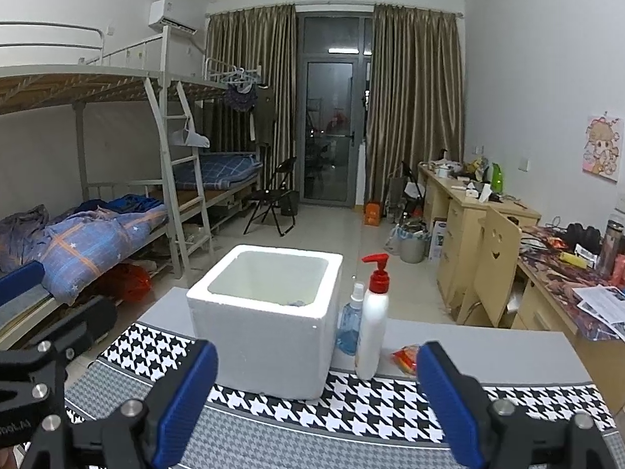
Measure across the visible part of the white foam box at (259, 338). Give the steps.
Physical size ~ 22.8 cm
Endpoints: (255, 393), (268, 246)
Size in the image = sqrt((268 - 255)**2 + (393 - 246)**2) = 148 px
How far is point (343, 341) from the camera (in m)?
0.524
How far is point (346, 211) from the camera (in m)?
3.980
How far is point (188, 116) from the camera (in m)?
1.857
